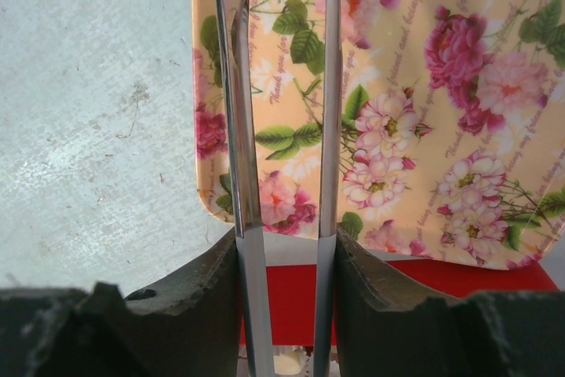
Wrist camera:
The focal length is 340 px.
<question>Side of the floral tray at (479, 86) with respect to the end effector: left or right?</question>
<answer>Right.</answer>
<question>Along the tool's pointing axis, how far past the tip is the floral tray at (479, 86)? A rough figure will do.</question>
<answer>Approx. 0.07 metres.</answer>
